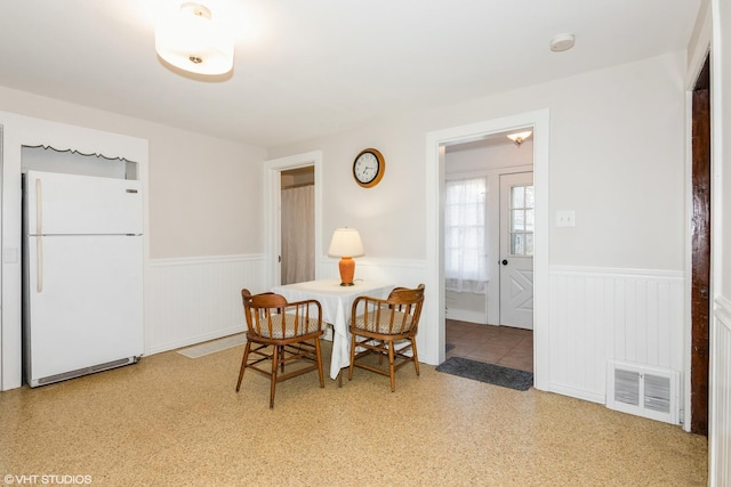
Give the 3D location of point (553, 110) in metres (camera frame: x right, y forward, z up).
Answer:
(1.39, 2.80, 0.99)

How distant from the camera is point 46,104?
3.11 metres

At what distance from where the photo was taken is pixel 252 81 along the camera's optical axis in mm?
2803

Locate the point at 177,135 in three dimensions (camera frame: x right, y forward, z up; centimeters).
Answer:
(-198, 399, 114)

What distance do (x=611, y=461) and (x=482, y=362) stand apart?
157 cm

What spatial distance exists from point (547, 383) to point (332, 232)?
250cm

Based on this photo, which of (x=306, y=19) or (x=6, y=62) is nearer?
(x=306, y=19)

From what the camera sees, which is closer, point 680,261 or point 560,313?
point 680,261

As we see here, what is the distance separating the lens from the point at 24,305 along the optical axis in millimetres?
3051

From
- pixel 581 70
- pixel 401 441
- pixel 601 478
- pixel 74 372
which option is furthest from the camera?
pixel 74 372

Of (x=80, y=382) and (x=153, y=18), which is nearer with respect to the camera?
(x=153, y=18)

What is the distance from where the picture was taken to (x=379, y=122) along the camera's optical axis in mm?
3758

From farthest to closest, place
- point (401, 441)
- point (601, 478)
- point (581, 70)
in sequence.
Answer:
1. point (581, 70)
2. point (401, 441)
3. point (601, 478)

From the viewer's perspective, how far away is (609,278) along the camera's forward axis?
102 inches

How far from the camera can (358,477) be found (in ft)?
6.09

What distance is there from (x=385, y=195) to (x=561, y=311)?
6.07 ft

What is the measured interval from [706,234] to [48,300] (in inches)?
179

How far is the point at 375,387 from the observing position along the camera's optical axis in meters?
2.94

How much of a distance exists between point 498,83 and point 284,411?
2810 millimetres

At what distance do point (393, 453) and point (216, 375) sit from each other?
71.7 inches

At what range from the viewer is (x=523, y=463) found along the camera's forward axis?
1958 millimetres

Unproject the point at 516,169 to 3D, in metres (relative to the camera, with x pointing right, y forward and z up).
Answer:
(1.92, 4.82, 0.94)

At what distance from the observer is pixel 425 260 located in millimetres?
3486
